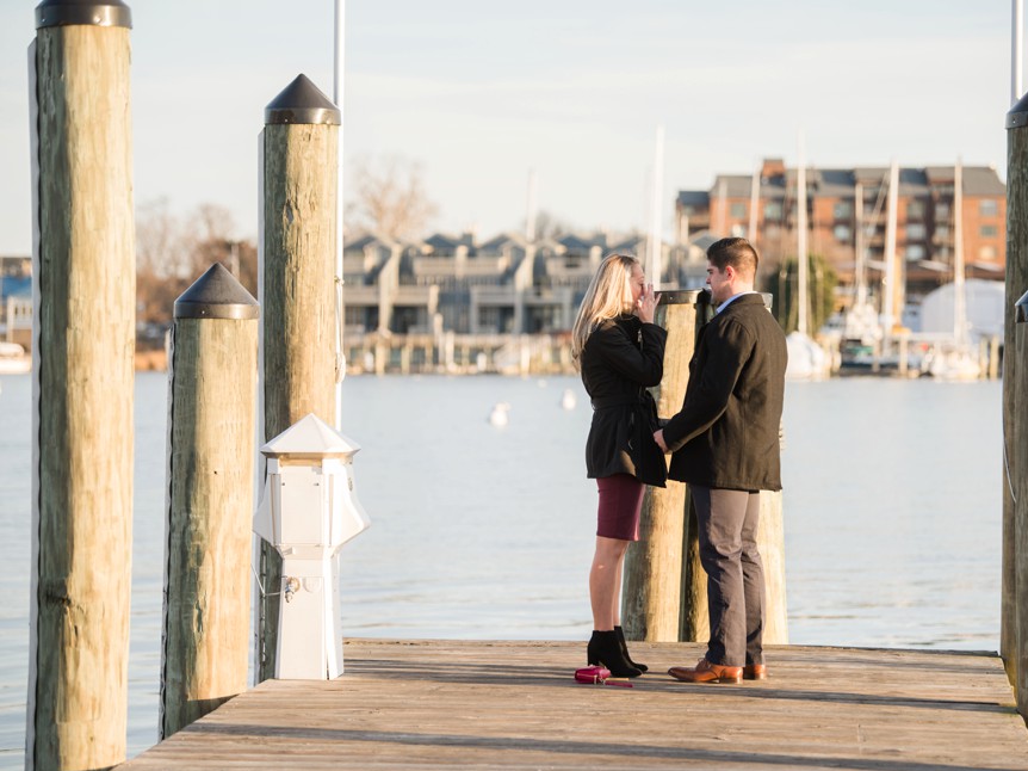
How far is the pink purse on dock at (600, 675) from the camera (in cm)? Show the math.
Opposite edges: (573, 678), (633, 683)
Real size: about 27.2 cm
Size in the image = sqrt((633 - 573)^2 + (683 - 678)^2) = 60 px
Focal length: about 3290 px
Depth = focal length * real size / size in the image = 3290 * 27.2 / 60 = 1491.5 cm
